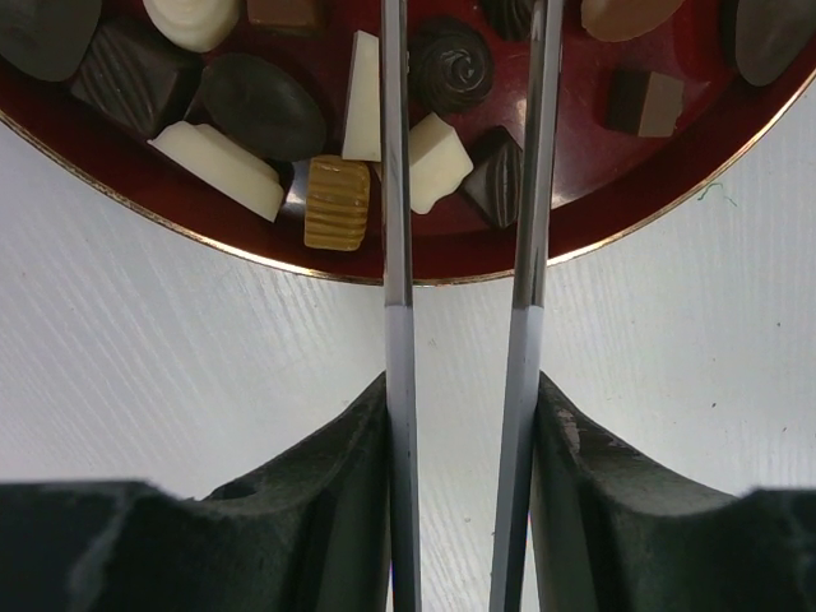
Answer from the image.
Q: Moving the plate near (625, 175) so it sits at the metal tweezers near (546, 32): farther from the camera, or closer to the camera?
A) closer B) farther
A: A)
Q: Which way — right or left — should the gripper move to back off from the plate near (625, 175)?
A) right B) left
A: B)
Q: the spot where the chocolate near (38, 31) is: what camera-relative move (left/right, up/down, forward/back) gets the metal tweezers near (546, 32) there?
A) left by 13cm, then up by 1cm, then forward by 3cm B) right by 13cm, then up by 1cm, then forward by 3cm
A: A)
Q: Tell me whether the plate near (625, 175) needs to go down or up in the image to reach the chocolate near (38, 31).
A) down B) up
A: B)
